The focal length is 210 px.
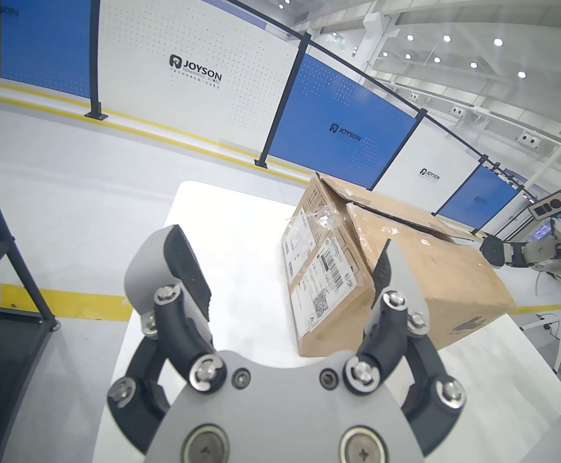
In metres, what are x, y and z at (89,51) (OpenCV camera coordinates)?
(-1.456, -1.330, 1.374)

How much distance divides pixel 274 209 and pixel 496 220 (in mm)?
4760

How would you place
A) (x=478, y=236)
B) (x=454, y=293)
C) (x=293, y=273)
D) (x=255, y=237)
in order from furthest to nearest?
(x=478, y=236) → (x=255, y=237) → (x=293, y=273) → (x=454, y=293)

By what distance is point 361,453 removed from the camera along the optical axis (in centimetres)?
4.6

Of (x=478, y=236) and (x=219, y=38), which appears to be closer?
(x=219, y=38)

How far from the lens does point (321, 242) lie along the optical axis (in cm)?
28.8

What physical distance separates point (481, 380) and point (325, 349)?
14.59 inches

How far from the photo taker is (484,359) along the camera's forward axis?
42.2 centimetres

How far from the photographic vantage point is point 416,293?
0.093 meters

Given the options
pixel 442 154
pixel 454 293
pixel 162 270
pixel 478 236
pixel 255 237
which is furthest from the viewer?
pixel 478 236

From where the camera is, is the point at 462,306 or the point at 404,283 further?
the point at 462,306

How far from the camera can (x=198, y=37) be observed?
4.911 ft

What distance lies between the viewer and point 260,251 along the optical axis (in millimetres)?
402

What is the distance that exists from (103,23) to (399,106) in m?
2.649

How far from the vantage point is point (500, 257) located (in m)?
0.357

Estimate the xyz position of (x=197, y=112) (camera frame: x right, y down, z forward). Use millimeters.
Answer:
(-820, -1100, 1873)

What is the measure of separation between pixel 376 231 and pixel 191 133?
2.246m

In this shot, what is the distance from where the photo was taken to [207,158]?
6.244ft

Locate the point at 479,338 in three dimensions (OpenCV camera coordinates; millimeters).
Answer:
(467, 258, 470)

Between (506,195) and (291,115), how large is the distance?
369.3 cm

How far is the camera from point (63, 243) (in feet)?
2.698

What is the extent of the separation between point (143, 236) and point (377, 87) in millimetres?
2541

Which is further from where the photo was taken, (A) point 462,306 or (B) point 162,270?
(A) point 462,306
